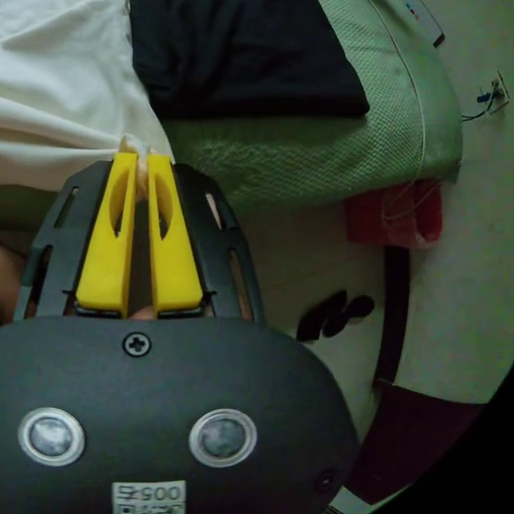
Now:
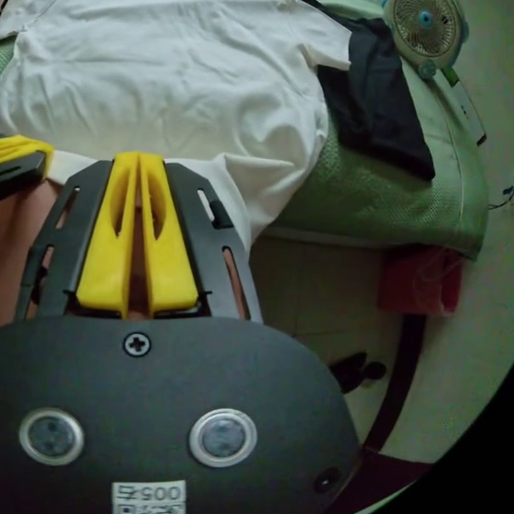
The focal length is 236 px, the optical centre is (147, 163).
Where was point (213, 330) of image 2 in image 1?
on the gripper
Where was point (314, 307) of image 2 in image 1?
[269, 260]
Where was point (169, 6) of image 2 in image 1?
out of view
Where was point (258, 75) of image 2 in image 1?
[29, 60]
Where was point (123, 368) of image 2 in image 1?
on the gripper
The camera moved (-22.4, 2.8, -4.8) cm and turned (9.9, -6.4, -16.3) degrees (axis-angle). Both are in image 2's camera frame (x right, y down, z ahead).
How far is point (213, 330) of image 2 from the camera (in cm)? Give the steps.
In image 1: it moves with the camera, so can't triangulate
Depth ≈ 4.7 cm
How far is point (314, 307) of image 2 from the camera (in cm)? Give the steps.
In image 1: (269, 260)
Lens distortion: too large to triangulate
Depth ≈ 57.7 cm
